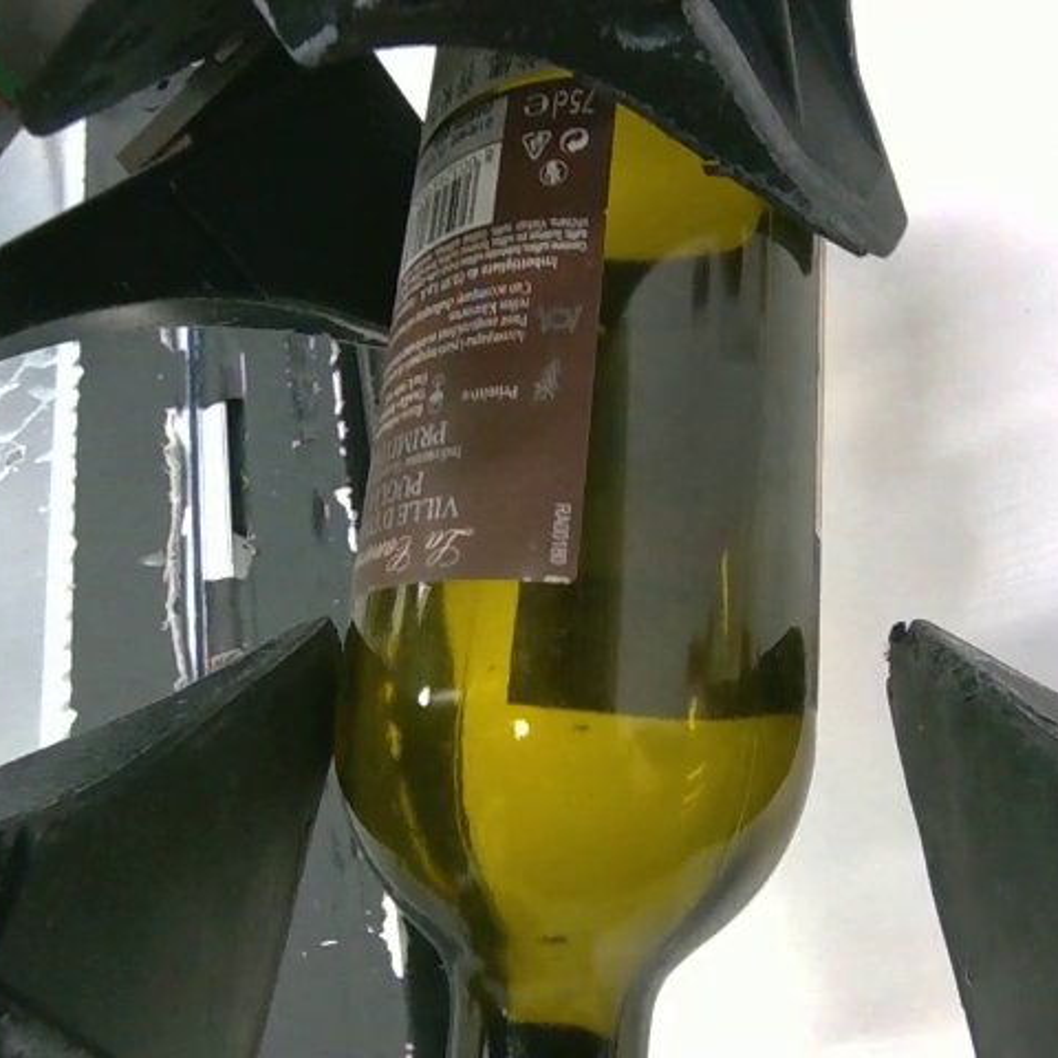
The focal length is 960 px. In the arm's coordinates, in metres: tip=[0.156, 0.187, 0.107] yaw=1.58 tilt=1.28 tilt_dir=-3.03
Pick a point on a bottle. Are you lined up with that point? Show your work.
Bottle: pixel (578, 710)
Spot straight below the gripper: (613, 639)
Error right in the image ≈ 0.007 m (measured parallel to the ground, though from here the point appears left of the landing spot)
Error up in the image ≈ -0.018 m
Image right, in the arm's axes = (cos(yaw), sin(yaw)) = (cos(1.58), sin(1.58)) = (-0.009, 1.000)
Image up, in the arm's axes = (-sin(yaw), cos(yaw)) = (-1.000, -0.009)
Move = error right × image right + error up × image up = 0.007 × (-0.009, 1.000) + (-0.018) × (-1.000, -0.009) = (0.018, 0.007) m
Goal = tip + move = (0.156, 0.187) + (0.018, 0.007) = (0.174, 0.194) m
Distance to move = √(0.018² + 0.007²) = 0.019 m
Lined up (within 0.02 m)? 0.019 < 0.02, so yes
